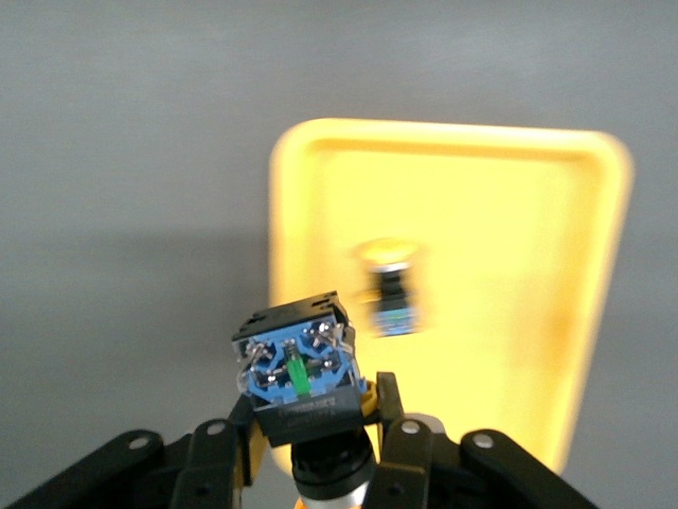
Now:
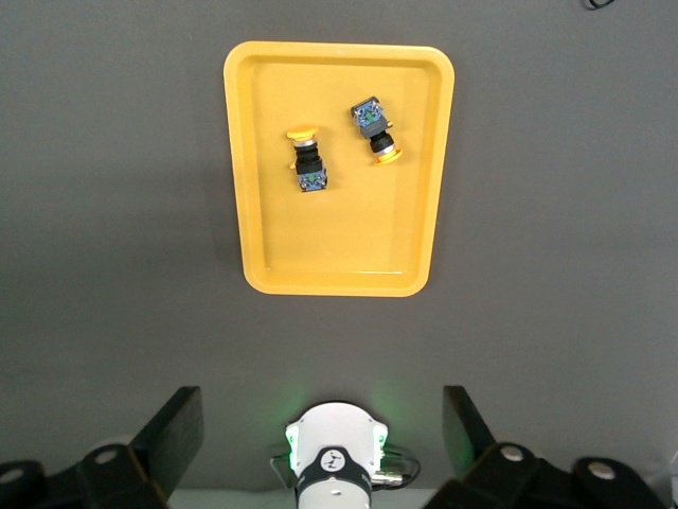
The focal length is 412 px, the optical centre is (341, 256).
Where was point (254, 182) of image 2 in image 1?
hidden
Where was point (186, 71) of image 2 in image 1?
[220, 158]
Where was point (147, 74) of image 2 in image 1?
[164, 161]
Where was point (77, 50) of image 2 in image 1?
[71, 127]
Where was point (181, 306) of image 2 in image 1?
hidden
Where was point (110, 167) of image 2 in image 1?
[98, 285]
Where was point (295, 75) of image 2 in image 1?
[378, 168]
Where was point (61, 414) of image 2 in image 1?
out of view
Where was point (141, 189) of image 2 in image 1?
[139, 317]
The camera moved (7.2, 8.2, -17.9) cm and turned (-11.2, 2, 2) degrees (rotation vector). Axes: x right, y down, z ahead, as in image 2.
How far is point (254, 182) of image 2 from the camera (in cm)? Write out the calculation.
Match in image 1: hidden, so can't triangulate
Depth ≈ 55.2 cm
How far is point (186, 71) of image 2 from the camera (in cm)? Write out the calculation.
Match in image 1: (220, 158)
Lens distortion: small
With the camera's turn undone = (220, 158) rotated by (11.2, -2, -2) degrees = (190, 71)
Shift in x = 190 − 186 = 4 px, too small to triangulate
Depth ≈ 49.8 cm
